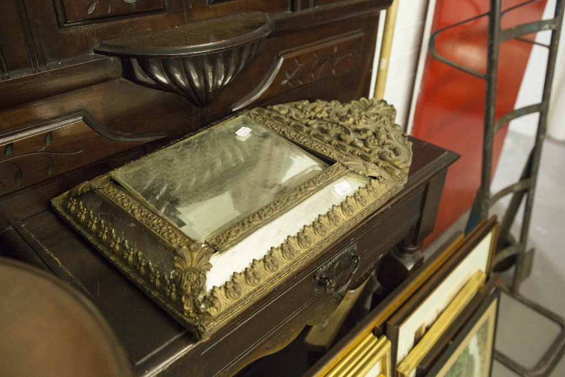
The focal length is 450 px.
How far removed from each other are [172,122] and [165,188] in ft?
0.75

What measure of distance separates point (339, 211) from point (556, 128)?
2.92 m

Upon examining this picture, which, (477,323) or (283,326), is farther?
(477,323)

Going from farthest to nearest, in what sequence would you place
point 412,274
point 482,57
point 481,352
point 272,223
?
point 482,57 → point 481,352 → point 412,274 → point 272,223

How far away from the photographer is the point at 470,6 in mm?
1533

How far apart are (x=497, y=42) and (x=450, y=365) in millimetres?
878

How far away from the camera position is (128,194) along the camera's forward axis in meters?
0.79

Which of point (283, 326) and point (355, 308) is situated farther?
point (355, 308)

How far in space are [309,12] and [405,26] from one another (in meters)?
0.55

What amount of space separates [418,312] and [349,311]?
38 cm

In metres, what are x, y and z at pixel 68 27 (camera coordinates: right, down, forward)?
(-0.35, -0.26, 0.73)

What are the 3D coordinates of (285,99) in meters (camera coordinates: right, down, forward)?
(0.01, -0.23, 1.19)

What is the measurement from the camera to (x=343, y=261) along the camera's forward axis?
2.88ft

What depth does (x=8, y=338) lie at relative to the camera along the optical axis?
31 cm

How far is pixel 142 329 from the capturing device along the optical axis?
0.64 metres

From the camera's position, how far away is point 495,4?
3.92ft

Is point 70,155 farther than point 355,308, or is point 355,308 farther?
point 355,308

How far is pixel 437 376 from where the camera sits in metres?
1.15

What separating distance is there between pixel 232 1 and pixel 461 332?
40.4 inches

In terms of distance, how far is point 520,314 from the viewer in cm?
185

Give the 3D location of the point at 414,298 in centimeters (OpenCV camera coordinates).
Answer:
(31, 26, 108)

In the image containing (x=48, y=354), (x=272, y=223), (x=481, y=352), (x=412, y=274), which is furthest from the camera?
(x=481, y=352)

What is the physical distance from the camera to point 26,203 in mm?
813
